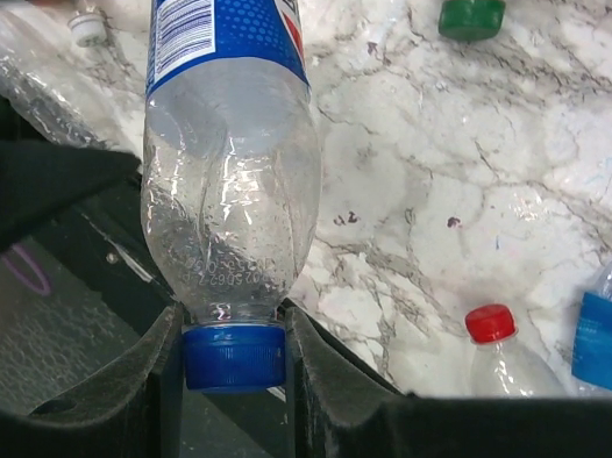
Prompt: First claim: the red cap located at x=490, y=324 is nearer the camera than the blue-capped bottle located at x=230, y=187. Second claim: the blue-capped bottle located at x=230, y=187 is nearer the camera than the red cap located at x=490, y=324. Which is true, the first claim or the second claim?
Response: The second claim

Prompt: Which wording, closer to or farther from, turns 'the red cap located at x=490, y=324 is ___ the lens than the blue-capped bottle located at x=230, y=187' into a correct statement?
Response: Farther from

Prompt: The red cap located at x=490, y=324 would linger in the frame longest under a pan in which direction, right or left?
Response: Right

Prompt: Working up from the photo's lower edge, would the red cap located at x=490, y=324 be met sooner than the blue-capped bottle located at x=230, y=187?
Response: Yes

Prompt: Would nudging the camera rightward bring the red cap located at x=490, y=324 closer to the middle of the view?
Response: Yes

